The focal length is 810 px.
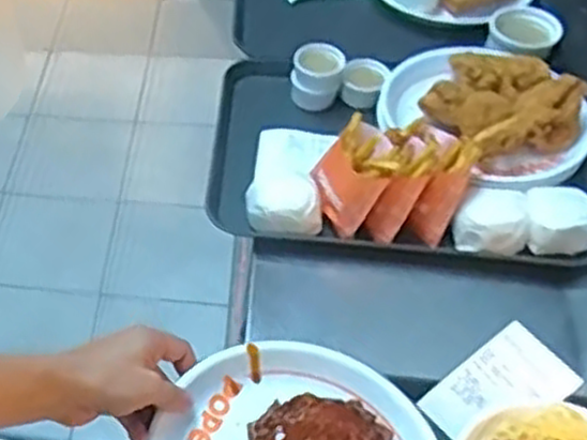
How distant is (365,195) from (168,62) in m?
1.465

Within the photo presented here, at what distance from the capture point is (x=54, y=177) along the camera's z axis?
1.978m

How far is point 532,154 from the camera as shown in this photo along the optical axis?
37.65 inches

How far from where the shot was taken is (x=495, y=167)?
3.109 ft

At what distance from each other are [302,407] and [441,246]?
0.334m

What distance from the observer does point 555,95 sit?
3.101ft

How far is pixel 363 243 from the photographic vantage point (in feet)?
2.877

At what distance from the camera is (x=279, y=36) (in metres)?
1.119

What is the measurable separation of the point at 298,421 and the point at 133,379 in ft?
0.411

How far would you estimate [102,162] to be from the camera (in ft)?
6.640

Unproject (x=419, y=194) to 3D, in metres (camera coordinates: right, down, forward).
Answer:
(0.117, -0.022, 0.863)

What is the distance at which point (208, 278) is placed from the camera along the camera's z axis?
1812 mm

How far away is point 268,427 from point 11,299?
4.235ft

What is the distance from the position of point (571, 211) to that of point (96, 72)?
1608mm

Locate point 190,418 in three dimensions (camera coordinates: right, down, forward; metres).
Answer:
(-0.080, 0.154, 0.620)

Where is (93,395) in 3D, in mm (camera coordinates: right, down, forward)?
(-136, 120, 536)

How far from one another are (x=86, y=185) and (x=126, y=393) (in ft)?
4.871

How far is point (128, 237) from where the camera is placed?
1.870m
